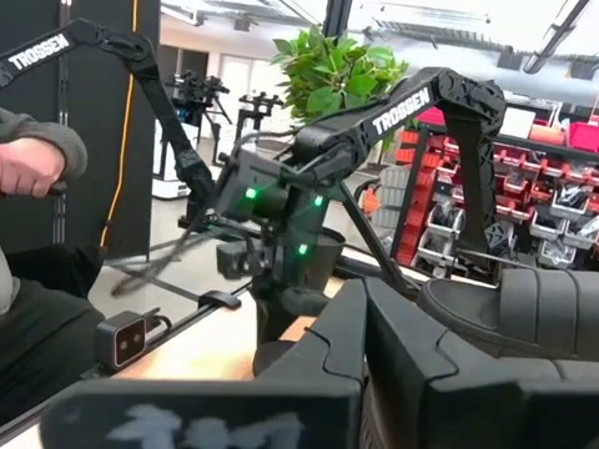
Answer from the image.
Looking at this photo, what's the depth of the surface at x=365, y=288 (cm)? 9.5cm.
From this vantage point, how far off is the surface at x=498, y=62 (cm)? 374.7cm.
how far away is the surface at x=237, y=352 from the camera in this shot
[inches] 19.4in.
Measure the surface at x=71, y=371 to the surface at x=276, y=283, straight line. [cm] 50.3cm.
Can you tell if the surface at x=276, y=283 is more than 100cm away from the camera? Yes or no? No.
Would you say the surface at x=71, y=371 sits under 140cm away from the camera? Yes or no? Yes.
